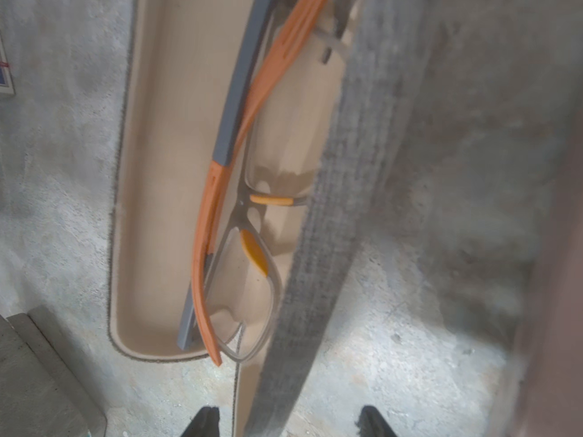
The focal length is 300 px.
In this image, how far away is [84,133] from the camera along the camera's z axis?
0.213 metres

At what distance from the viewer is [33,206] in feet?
0.915

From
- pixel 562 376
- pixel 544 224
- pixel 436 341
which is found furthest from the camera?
pixel 436 341

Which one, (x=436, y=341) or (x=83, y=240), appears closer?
(x=436, y=341)

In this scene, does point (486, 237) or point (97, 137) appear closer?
point (486, 237)

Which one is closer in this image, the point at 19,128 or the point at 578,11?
the point at 578,11

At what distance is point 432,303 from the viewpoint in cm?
10.8

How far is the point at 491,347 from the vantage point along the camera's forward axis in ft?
0.331

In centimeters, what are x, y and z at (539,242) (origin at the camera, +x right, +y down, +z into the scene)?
(7.4, 0.7, 9.0)

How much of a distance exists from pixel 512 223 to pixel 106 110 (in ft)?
0.724

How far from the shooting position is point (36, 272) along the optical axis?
1.003 ft

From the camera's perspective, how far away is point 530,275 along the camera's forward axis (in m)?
0.092

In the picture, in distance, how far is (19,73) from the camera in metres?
0.240

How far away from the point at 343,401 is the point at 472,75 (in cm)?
13.1

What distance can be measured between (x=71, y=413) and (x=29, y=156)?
0.219 m

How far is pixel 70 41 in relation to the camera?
200 mm

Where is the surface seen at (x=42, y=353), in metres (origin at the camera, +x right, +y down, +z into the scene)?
(-0.262, 0.132, 0.302)

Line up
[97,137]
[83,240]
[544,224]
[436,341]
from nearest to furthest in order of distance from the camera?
[544,224], [436,341], [97,137], [83,240]

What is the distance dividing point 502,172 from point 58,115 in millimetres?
276

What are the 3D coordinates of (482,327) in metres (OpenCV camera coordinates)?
(0.066, 0.035, 0.101)

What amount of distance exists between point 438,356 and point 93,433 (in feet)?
1.085

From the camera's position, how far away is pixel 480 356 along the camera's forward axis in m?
0.103
